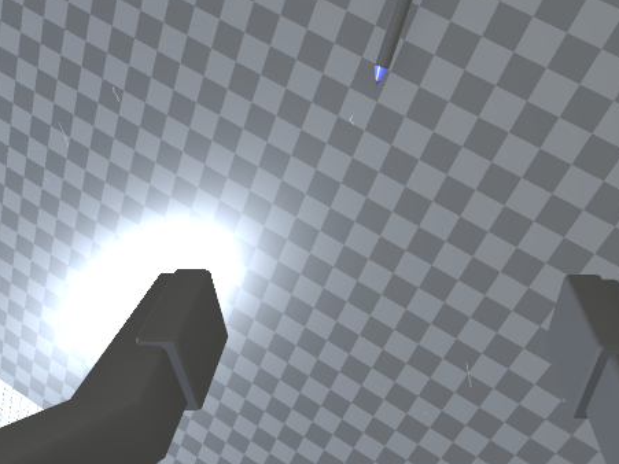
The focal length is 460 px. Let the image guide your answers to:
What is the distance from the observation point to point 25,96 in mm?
429

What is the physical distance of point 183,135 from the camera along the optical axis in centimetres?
37.3

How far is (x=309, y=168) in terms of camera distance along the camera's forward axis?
0.34 metres

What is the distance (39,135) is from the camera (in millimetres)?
438

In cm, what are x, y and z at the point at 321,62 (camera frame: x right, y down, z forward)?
(1.0, -11.5, 30.4)

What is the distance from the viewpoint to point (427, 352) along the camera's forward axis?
1.129 feet

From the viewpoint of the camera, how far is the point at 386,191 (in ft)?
1.03

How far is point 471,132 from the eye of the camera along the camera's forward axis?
0.28m

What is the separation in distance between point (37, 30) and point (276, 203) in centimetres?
24.4

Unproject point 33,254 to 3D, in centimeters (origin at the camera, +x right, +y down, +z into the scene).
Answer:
(-26.6, 2.0, 49.7)

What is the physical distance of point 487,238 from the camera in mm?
295

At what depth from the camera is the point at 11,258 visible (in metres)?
0.51

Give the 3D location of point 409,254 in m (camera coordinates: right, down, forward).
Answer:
(0.074, 0.016, 0.324)

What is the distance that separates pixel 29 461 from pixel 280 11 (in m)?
0.30
